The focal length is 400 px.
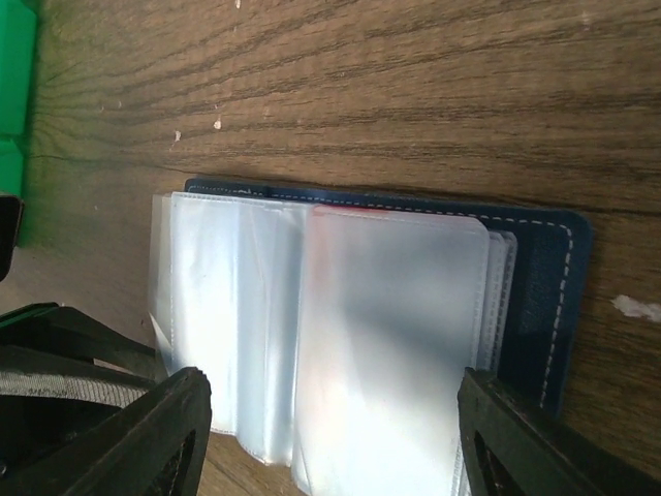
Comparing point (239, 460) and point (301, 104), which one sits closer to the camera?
point (301, 104)

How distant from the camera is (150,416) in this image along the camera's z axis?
0.068 meters

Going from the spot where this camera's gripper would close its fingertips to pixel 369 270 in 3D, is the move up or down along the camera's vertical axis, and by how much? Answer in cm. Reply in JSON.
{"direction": "up", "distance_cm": 2.8}

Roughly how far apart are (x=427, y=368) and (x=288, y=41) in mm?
119

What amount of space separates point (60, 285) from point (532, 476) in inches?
14.19

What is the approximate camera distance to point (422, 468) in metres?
0.109

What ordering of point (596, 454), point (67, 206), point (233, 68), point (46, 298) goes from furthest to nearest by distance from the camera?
point (46, 298) > point (67, 206) > point (233, 68) > point (596, 454)

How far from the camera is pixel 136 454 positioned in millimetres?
62

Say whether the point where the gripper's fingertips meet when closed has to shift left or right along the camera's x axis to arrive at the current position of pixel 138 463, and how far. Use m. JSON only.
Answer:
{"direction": "left", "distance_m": 0.032}

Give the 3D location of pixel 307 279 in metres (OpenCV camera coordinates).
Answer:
(-0.007, 0.010, 0.128)

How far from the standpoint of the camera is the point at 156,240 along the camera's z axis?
0.214 meters

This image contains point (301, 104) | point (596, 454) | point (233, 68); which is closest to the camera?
point (596, 454)

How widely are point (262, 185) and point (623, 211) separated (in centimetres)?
11.4

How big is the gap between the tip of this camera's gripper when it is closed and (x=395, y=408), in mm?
26

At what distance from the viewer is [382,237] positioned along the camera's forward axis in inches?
4.34

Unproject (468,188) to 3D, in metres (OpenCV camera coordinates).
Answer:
(0.037, -0.016, 0.106)

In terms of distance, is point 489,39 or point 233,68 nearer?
point 489,39

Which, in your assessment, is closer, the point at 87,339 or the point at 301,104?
the point at 301,104

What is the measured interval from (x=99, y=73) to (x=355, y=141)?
20.8 cm

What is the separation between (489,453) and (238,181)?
130mm

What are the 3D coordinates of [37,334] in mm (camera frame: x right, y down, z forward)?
(-135, 40, 185)

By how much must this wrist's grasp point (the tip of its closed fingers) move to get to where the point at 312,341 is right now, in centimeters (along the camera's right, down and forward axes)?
(-0.7, -0.5, 3.3)

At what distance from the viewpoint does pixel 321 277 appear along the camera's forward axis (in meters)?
0.123

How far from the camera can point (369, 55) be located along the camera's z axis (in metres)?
0.122

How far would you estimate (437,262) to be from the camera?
0.335 ft

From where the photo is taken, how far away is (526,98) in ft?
0.312

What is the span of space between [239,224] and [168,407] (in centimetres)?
8.1
